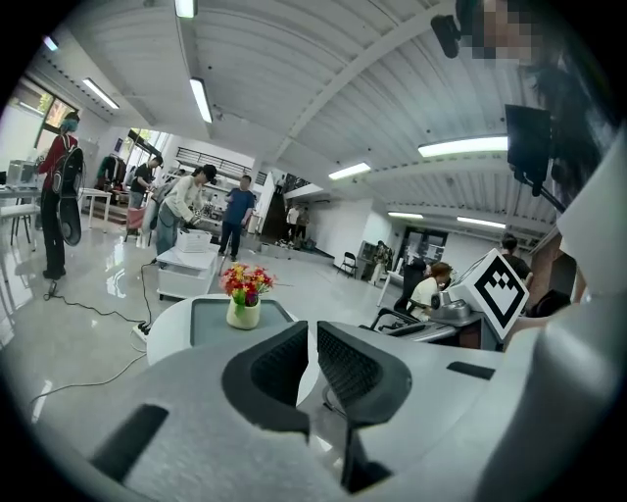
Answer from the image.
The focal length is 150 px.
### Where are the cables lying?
On the shiny floor

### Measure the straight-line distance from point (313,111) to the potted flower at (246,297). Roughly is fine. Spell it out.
Two hundred forty-nine centimetres

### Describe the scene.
A fisheye view shows a bright, open room with a pale ceiling, strip lights and a glossy floor. A black gripper is in the foreground, with a small pot of red and yellow flowers just beyond it. Several people are standing or sitting around tables and equipment in the background.

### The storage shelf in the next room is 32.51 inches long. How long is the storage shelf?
32.51 inches

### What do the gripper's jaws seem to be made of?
They seem to be made of black rubber or plastic.

